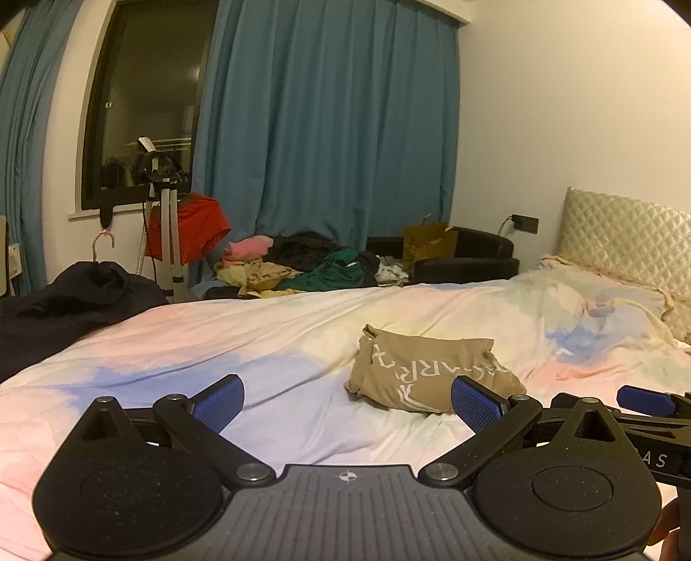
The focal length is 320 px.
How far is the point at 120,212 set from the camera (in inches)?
55.66

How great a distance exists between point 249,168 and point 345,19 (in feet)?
3.733

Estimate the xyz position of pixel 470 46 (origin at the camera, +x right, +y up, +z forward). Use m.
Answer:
(0.867, 1.762, 1.631)

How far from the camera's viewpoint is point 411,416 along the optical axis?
1.339 ft

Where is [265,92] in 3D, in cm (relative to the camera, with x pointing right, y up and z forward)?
(-42.6, 107.3, 140.9)

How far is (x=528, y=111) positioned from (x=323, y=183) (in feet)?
4.150

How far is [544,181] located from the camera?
4.526 ft

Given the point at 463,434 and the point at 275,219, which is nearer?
the point at 463,434

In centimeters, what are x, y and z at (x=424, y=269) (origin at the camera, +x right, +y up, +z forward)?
(32.5, 12.1, 132.5)

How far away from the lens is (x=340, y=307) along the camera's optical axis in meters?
0.708

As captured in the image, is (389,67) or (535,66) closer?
(535,66)

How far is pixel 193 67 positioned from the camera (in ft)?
4.650

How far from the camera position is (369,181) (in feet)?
5.904

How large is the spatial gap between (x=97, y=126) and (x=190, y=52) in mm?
720

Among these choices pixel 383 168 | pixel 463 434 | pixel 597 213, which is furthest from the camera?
pixel 383 168

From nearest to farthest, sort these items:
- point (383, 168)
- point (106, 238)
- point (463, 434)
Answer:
1. point (463, 434)
2. point (106, 238)
3. point (383, 168)

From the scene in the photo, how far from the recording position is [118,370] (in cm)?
40.1

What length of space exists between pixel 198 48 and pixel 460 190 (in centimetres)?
194.7

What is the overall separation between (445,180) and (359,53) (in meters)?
1.023

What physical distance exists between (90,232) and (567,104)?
104.46 inches

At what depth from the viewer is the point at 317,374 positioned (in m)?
0.487

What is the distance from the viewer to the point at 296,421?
381 millimetres

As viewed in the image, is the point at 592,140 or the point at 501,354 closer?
the point at 501,354
